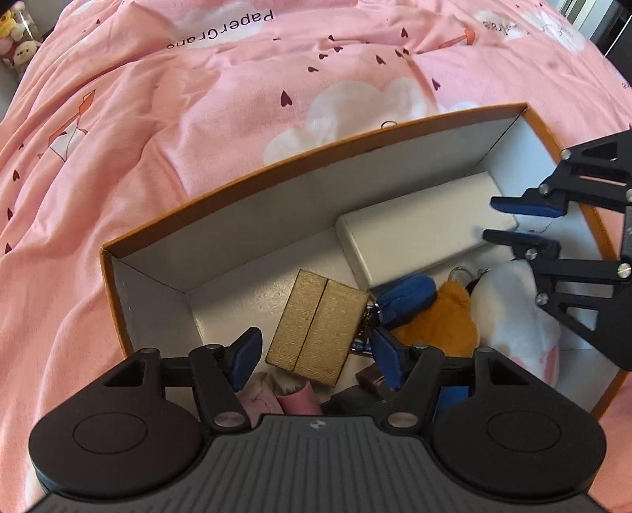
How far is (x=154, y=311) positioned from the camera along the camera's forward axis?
0.490 ft

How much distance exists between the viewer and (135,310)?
0.414 ft

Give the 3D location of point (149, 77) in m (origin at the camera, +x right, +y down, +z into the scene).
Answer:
(-0.202, -0.225, 0.259)

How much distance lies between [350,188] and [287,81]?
137 millimetres

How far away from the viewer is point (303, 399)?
0.138 metres

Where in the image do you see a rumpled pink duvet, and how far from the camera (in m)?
(197, 118), 0.228 m

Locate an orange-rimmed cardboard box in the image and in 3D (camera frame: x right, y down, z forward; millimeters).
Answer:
(244, 225), at (-42, -22, 165)

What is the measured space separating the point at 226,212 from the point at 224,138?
12.2cm

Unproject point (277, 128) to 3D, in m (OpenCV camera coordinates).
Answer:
(-0.034, -0.119, 0.237)

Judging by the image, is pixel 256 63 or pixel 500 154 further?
pixel 256 63

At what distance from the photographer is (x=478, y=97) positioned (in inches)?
8.97

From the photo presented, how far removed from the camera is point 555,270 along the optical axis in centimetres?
12.0

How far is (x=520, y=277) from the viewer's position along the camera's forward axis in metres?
0.180

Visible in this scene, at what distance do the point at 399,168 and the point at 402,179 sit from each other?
2.3 cm

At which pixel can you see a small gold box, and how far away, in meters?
(316, 327), 0.160 meters

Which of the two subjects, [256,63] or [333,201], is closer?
[333,201]

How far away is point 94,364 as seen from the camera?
141mm

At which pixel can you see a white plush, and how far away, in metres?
[514, 315], 0.170 metres

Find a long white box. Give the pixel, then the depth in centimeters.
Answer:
[414,232], 21.6 centimeters

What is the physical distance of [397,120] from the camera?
260 millimetres

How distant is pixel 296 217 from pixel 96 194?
0.176 m

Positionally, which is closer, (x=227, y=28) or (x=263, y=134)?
(x=263, y=134)
